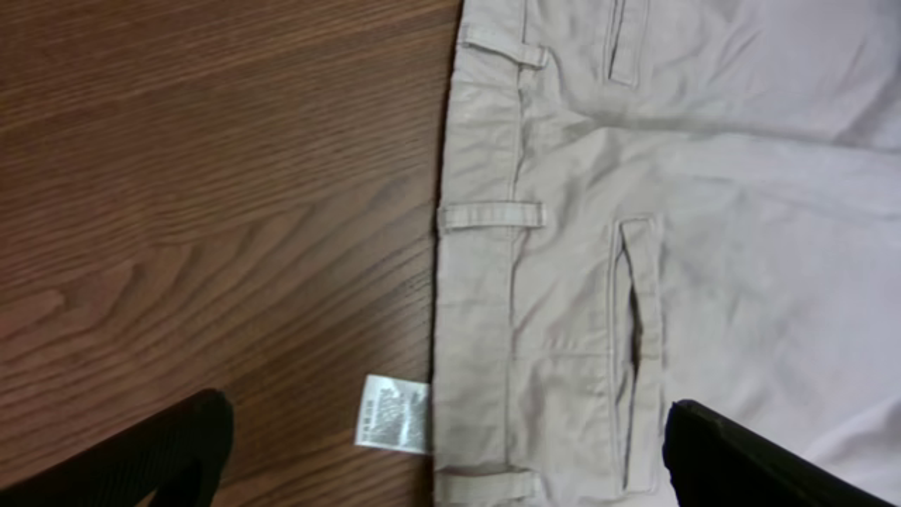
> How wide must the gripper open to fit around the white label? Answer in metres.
0.036
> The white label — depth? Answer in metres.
0.241
